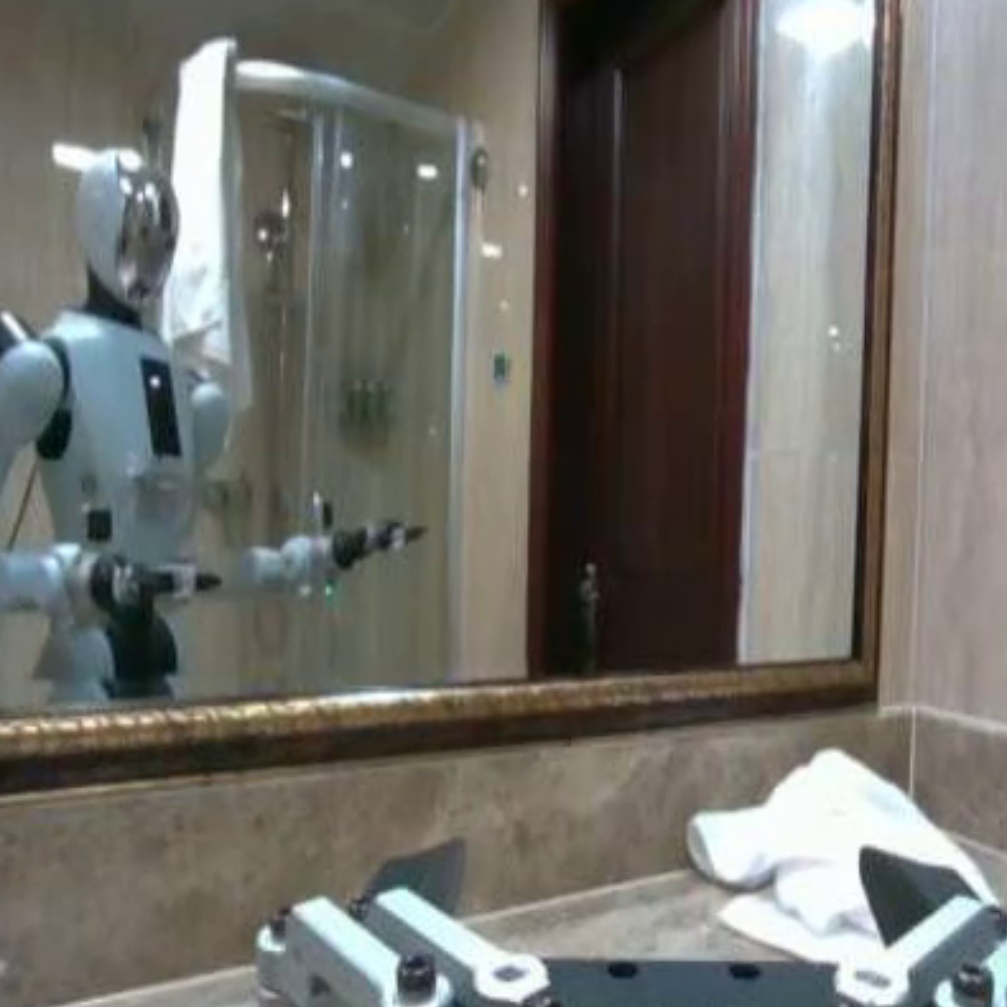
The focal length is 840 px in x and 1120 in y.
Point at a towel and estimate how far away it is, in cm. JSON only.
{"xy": [791, 850], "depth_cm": 84.7}
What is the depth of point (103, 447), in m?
1.31
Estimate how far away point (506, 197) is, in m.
2.14
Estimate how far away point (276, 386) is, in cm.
258.6
